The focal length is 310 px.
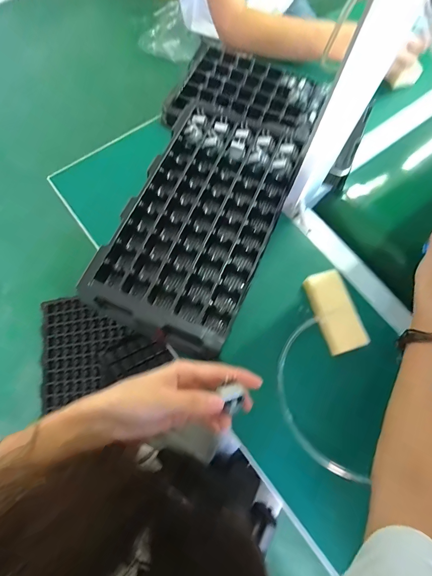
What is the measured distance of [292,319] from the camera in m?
0.486

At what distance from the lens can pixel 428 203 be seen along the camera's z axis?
743mm

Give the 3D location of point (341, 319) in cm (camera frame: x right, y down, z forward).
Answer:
(18.8, 4.8, 46.1)

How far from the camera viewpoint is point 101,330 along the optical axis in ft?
3.335

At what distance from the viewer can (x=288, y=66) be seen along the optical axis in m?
0.617

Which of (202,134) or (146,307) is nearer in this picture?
(146,307)

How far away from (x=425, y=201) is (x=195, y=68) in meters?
0.606

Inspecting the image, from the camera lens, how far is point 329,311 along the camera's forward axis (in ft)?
1.534

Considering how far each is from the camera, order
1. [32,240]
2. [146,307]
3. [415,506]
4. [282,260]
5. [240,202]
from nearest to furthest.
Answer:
[415,506], [146,307], [240,202], [282,260], [32,240]

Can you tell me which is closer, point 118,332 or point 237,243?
point 237,243

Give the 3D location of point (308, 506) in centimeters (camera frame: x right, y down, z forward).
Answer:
(11.4, 27.0, 38.1)

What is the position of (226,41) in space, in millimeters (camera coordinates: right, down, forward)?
(23, -526, 659)

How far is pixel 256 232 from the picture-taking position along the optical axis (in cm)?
43.5

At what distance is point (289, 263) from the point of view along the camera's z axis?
1.665 feet

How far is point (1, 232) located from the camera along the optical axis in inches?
61.92

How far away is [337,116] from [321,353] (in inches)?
12.57

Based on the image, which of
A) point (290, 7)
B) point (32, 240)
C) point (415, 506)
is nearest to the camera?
point (415, 506)

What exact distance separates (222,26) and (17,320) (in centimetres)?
174.5

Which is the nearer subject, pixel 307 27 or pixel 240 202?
pixel 240 202

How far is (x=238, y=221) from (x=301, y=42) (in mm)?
416

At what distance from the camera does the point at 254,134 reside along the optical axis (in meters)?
0.483

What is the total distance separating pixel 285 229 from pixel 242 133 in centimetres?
16.7

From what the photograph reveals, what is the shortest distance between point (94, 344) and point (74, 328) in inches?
3.84
